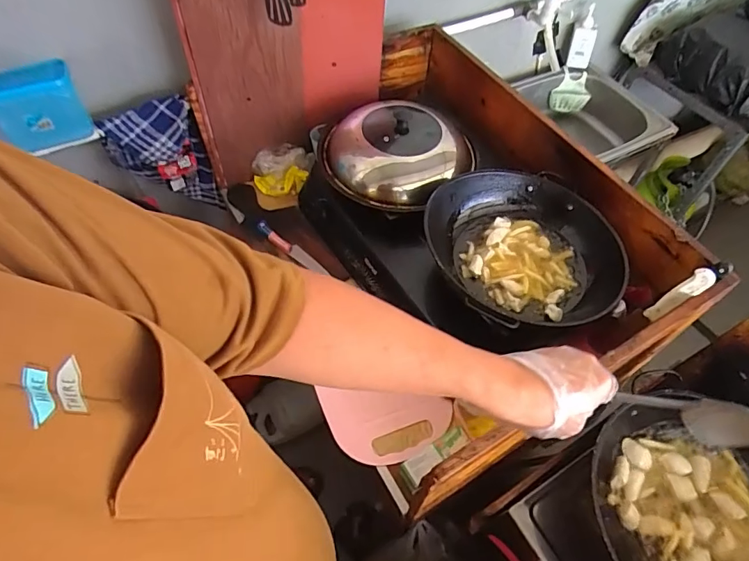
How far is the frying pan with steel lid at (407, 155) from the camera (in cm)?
93.0
